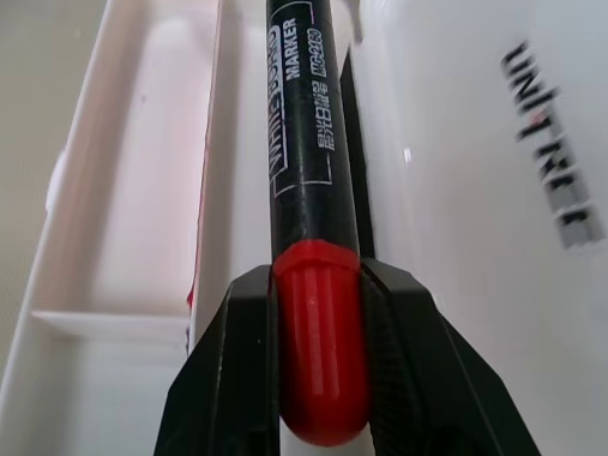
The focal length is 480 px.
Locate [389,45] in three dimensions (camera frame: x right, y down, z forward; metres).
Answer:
(0.029, -0.063, 0.165)

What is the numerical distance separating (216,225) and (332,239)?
0.05 metres

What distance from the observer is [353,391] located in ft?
0.24

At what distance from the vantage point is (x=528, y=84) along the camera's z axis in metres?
0.11

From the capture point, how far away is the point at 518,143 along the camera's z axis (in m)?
0.11

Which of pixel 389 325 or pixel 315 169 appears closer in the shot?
pixel 389 325

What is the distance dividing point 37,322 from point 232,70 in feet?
0.32

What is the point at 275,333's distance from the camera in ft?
0.24

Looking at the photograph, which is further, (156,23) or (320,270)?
(156,23)

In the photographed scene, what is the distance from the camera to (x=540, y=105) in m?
0.11

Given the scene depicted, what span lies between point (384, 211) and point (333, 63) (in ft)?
0.15

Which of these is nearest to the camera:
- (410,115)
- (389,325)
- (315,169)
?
(389,325)

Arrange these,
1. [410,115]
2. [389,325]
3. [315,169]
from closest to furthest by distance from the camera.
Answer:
1. [389,325]
2. [315,169]
3. [410,115]

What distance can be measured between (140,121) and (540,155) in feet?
0.38

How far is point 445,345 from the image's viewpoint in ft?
0.22

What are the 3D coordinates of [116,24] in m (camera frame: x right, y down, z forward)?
(-0.067, -0.073, 0.166)

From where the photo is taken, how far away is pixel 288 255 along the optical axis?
0.294ft

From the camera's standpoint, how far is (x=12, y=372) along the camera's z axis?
107mm

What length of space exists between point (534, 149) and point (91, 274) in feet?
0.37

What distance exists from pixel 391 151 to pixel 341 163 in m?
0.05

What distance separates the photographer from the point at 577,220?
9.6 cm

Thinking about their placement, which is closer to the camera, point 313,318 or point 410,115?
point 313,318

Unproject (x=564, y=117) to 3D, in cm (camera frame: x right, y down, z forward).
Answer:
(5.5, -2.4, 10.3)
